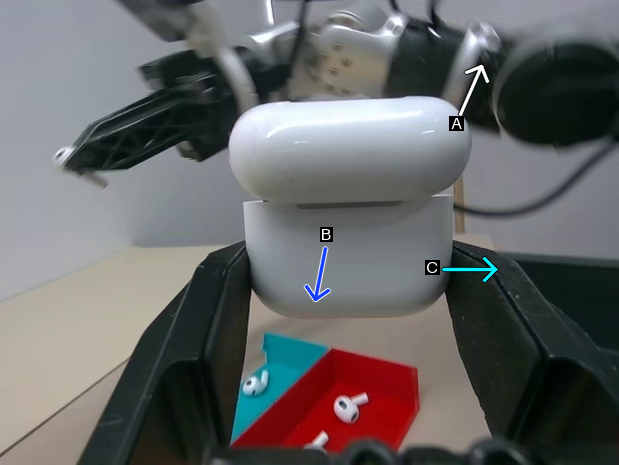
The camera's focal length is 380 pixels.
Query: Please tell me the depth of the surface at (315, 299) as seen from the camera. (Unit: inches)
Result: About 3.5 in
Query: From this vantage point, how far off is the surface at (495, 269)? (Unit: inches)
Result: About 3.0 in
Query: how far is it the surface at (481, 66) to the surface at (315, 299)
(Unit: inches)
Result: About 8.3 in
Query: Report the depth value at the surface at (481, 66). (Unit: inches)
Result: About 9.1 in
